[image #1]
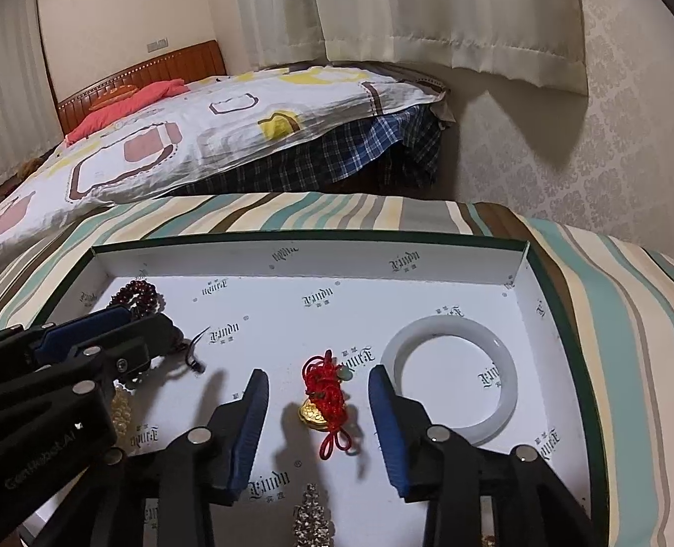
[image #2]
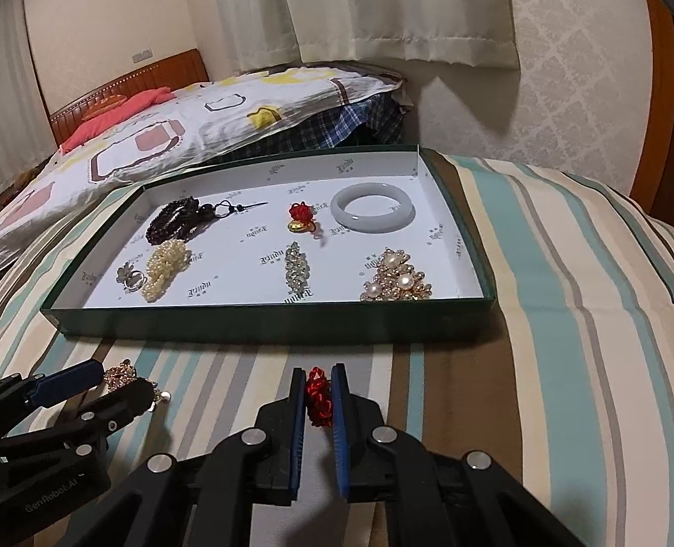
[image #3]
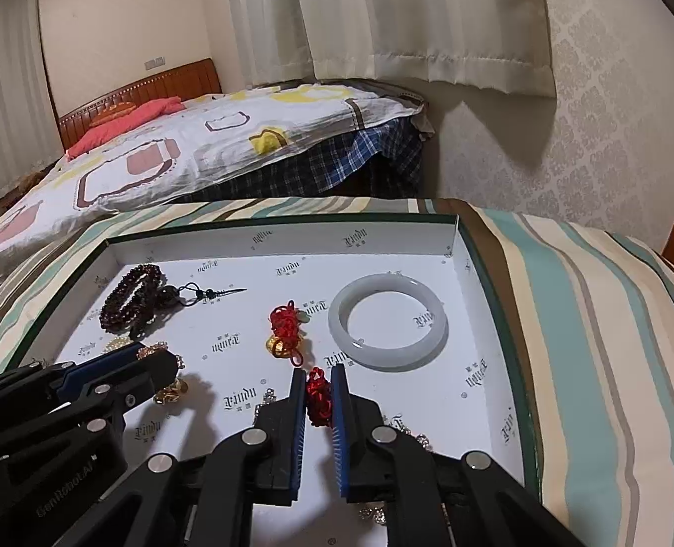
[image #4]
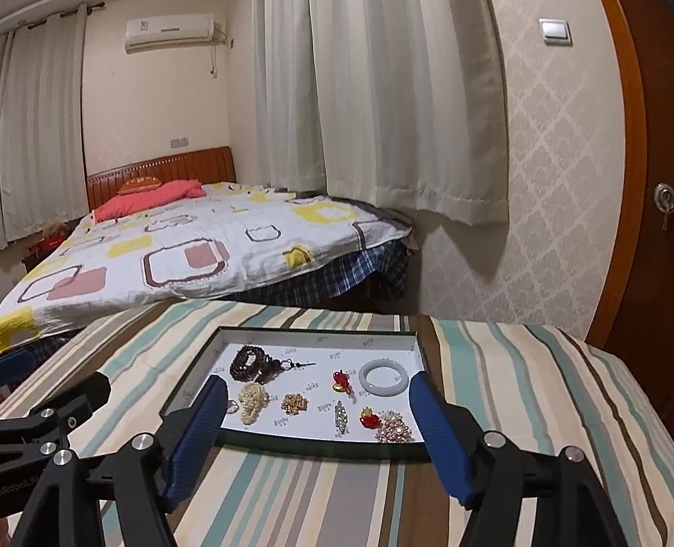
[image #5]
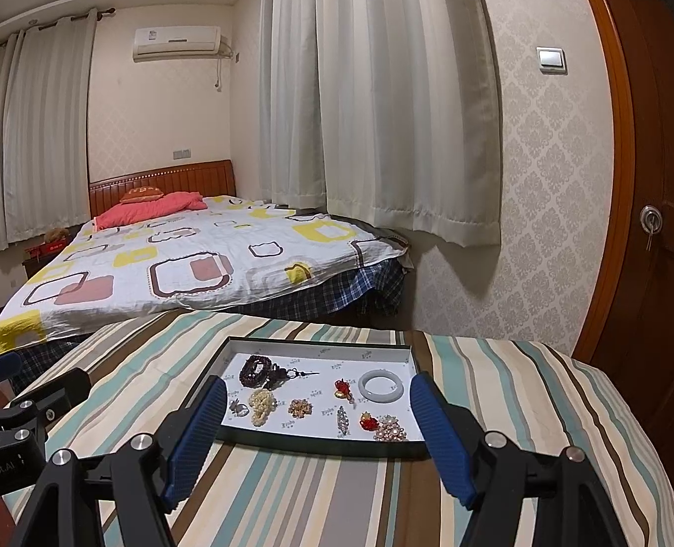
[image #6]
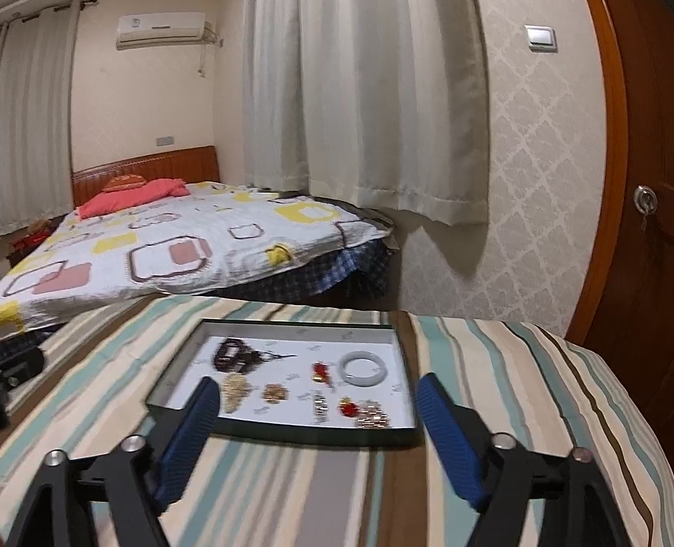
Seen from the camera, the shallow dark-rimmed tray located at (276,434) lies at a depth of 29.5 cm.
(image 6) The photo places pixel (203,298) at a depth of 65.0 cm.
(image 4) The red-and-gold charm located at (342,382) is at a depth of 39.9 cm.
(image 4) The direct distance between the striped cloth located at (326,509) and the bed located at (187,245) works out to 86.9 cm.
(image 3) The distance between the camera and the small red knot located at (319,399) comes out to 10.7 cm.
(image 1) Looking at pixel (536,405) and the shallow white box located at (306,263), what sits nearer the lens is pixel (536,405).
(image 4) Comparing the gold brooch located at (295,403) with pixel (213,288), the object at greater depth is pixel (213,288).
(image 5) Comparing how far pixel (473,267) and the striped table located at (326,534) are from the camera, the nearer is the striped table located at (326,534).
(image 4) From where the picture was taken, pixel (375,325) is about 56.0 cm away.
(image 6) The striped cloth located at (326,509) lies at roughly 22.7 cm from the camera.
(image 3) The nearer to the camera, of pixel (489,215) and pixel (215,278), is pixel (215,278).
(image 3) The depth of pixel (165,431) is 12.9 cm.
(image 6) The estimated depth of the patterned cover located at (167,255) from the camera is 80.4 cm.
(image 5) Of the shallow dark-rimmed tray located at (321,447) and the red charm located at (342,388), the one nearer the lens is the shallow dark-rimmed tray.
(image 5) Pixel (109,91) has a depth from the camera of 178.0 cm.
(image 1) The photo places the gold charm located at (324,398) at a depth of 12.2 cm.
